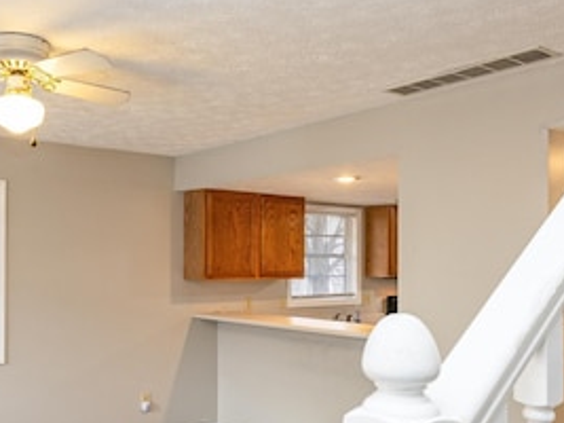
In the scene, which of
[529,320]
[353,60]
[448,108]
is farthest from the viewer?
[448,108]

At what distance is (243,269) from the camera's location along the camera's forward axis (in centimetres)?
556

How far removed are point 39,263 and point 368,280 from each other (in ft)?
12.7

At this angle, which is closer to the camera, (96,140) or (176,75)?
(176,75)

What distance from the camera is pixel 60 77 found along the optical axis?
113 inches

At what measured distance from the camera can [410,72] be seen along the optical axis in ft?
10.7

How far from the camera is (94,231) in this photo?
194 inches

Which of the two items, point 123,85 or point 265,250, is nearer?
point 123,85

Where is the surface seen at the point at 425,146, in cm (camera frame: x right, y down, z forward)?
(77, -35, 370)

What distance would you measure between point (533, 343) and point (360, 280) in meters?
6.33

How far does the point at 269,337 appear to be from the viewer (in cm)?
525

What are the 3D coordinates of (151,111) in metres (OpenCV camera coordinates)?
(-0.82, -0.61, 3.80)

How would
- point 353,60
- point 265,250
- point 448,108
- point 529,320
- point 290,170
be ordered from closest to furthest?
point 529,320 < point 353,60 < point 448,108 < point 290,170 < point 265,250

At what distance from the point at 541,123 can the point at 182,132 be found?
228cm

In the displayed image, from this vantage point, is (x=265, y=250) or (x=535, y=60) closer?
(x=535, y=60)

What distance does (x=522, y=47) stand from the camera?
2.94 metres

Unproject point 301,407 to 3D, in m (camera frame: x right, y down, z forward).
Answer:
(0.13, 1.54, 4.94)

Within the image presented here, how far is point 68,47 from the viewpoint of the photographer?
2.64 metres

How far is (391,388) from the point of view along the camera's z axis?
667mm

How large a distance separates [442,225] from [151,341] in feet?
9.05

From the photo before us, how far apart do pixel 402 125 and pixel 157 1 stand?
194 centimetres

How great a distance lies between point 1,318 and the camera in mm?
4380

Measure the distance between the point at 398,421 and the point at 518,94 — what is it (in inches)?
116
